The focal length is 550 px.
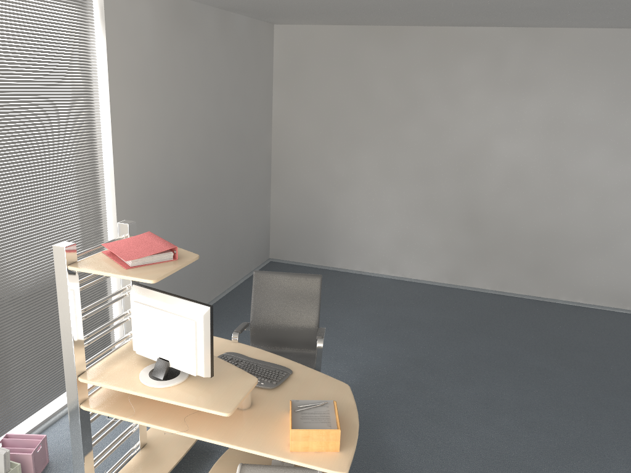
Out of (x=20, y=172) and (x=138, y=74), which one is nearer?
(x=20, y=172)

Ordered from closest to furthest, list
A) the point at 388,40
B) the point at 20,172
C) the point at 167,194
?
the point at 20,172, the point at 167,194, the point at 388,40

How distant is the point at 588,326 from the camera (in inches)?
225

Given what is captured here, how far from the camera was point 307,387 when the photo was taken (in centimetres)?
300

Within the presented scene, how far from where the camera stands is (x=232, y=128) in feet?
19.2

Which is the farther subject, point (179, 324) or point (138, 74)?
point (138, 74)

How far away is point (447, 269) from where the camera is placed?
666 centimetres

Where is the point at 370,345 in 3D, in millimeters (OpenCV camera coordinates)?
(516, 1017, 5108)

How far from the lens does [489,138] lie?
20.2ft

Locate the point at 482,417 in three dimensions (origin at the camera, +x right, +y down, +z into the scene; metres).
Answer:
(1.24, 1.34, 4.06)

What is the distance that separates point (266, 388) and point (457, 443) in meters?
1.59

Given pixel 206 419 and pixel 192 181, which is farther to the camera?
pixel 192 181

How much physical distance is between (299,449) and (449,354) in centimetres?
284

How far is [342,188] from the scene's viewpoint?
22.4ft

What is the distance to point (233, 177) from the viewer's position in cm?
605

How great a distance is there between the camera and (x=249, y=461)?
3.07 meters

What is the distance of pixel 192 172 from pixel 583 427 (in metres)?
3.90

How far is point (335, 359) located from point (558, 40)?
4019 millimetres

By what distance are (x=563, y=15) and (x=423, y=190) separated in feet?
7.89

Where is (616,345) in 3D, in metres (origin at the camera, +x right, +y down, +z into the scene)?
(2.93, 1.06, 5.32)

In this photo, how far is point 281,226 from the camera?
7215mm

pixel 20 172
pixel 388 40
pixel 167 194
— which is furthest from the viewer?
pixel 388 40

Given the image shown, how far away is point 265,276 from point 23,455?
1.80 m
